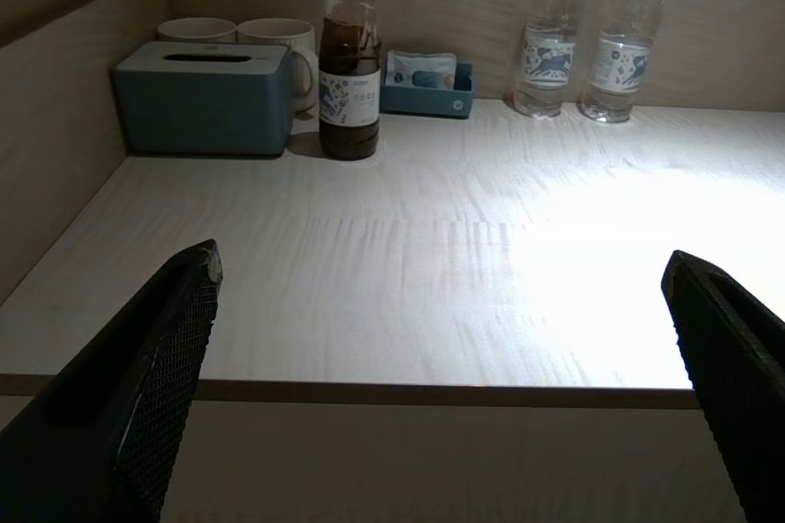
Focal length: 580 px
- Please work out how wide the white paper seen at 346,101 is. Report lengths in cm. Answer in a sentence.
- A gripper closing on the white paper seen at 346,101 needs an opening of about 6.1 cm.
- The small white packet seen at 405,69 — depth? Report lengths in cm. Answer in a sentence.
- Judging by eye, the small white packet seen at 405,69 is 74.4 cm from the camera.
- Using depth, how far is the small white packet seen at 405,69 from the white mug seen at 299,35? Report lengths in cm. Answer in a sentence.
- The straight-line distance between the small white packet seen at 405,69 and the white mug seen at 299,35 is 14.2 cm.
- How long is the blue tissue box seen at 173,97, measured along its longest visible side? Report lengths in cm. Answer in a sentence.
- In real life, the blue tissue box seen at 173,97 is about 17.5 cm long.
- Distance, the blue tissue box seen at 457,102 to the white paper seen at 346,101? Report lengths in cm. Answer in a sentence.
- A straight line from the blue tissue box seen at 457,102 to the white paper seen at 346,101 would be 19.4 cm long.
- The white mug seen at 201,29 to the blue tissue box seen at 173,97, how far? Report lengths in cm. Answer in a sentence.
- The distance of the white mug seen at 201,29 from the blue tissue box seen at 173,97 is about 16.6 cm.
